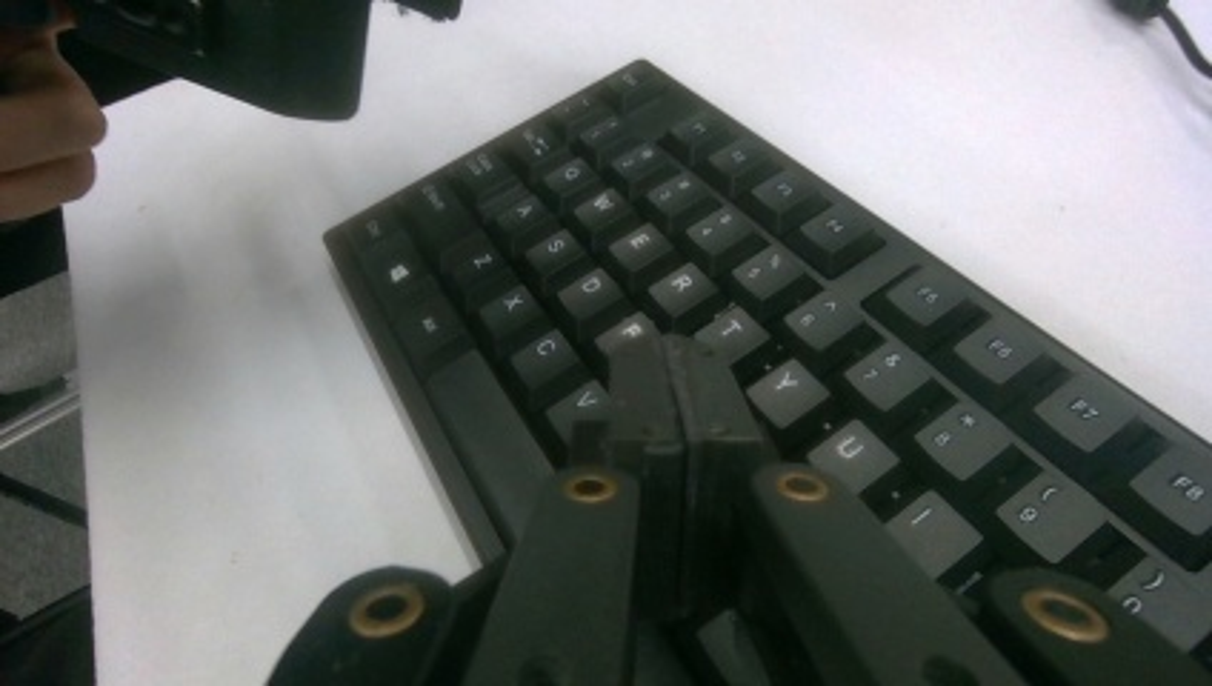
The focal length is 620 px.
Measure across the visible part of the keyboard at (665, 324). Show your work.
Actual size ≈ 19.8 cm
Opposite edges: (338, 276), (1135, 395)
Size in pixels = √((1135 - 338)² + (395 - 276)²) = 806 px
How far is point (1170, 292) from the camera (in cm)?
15.7
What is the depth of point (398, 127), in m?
0.251
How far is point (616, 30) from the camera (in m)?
0.270
